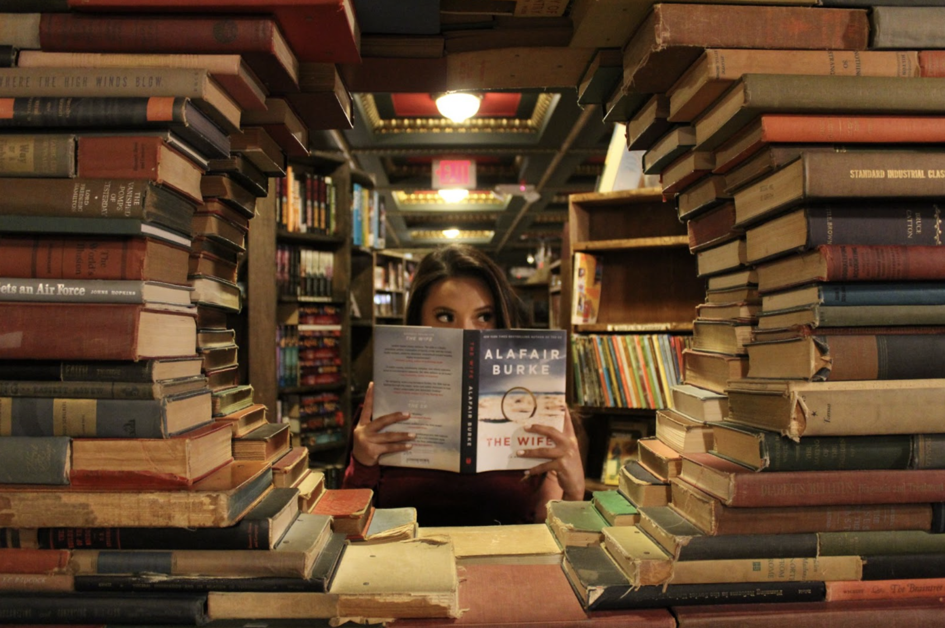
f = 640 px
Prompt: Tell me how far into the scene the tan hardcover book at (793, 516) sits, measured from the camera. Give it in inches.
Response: 23.4 in

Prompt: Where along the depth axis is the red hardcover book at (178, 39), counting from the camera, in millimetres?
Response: 568 mm

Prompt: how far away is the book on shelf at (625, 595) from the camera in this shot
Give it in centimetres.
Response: 58.1 cm

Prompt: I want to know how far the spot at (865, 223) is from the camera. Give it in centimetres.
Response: 57.5 cm

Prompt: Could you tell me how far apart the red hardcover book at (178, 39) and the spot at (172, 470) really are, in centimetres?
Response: 37.8 cm

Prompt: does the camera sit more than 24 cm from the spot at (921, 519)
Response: Yep

